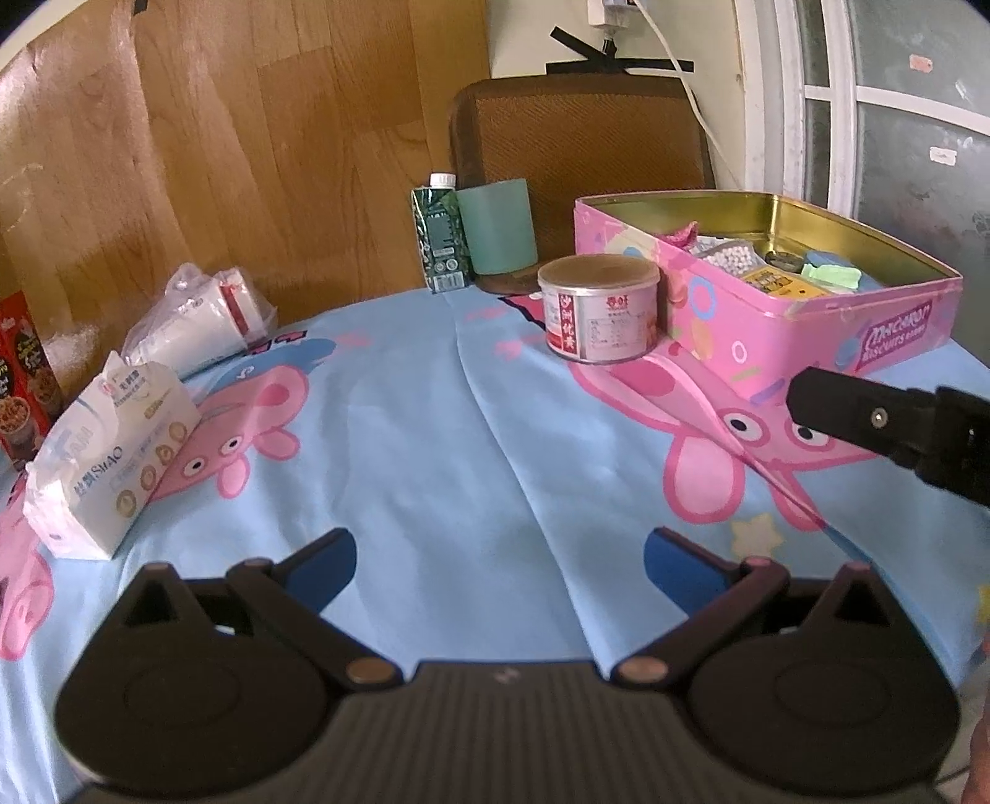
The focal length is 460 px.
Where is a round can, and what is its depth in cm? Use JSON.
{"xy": [598, 308], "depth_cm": 26.4}
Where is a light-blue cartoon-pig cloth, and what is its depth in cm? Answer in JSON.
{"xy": [471, 432], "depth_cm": 24.4}
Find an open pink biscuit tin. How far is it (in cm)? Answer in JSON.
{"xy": [805, 333], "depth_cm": 20.3}
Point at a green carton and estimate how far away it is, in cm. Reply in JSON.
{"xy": [438, 237], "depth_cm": 44.0}
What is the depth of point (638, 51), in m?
0.434
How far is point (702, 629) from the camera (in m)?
0.065
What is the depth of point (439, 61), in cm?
38.5
